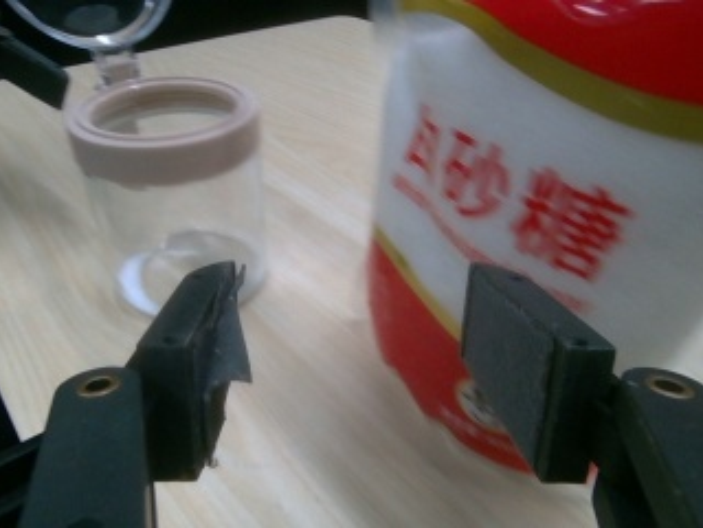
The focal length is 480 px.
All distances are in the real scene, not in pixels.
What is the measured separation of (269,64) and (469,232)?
0.470 m

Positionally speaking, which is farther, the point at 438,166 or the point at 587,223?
the point at 438,166

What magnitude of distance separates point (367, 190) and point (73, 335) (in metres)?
0.205

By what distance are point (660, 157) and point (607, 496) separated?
0.218ft

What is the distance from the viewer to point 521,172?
11.9cm

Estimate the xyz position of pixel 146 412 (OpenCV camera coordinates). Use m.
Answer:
(-0.029, 0.021, 0.065)

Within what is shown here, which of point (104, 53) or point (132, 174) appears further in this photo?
point (104, 53)

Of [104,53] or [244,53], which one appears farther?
[244,53]

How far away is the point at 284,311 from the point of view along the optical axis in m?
0.240

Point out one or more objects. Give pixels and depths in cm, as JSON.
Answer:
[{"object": "sugar bag", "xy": [589, 207], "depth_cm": 11.0}]

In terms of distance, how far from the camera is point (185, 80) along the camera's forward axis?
0.222m

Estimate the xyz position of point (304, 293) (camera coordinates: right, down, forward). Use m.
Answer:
(-0.025, 0.016, 0.251)

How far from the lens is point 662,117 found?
0.097m

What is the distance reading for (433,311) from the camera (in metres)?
0.157

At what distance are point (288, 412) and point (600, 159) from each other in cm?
14.6

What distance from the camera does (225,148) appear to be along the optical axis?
179 mm

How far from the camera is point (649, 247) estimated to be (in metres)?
0.109

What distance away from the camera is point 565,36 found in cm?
10.0
